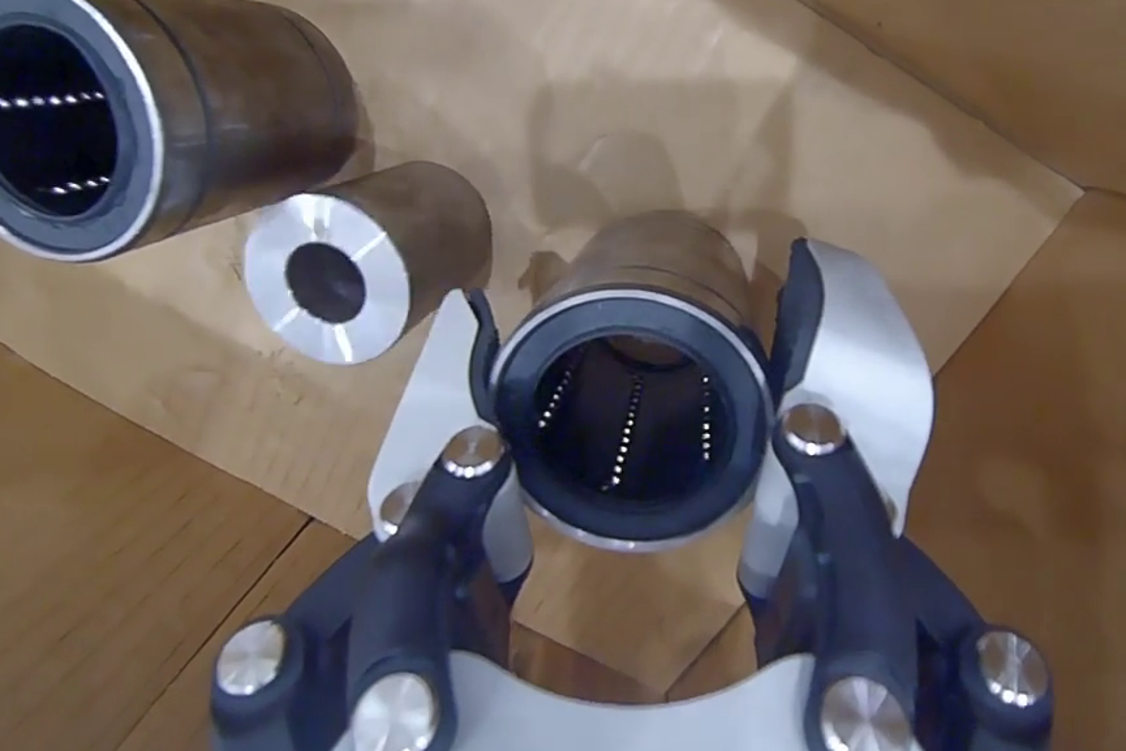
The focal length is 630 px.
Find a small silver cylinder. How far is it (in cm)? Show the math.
Location: (336, 279)
Edge pixels: (335, 186), (407, 330)
Apparent size = √((407 − 335)² + (330 − 186)²) = 161 px
Real size ≈ 3.3 cm
Distance = focal length × real size ÷ apparent size = 630 × 3.3 ÷ 161 = 12.9 cm
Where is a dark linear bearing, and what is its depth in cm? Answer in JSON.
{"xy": [635, 412], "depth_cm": 13.1}
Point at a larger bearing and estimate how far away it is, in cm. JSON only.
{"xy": [43, 112], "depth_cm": 12.1}
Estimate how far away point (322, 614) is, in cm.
7.7
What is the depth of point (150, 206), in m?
0.108
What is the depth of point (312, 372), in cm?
19.6
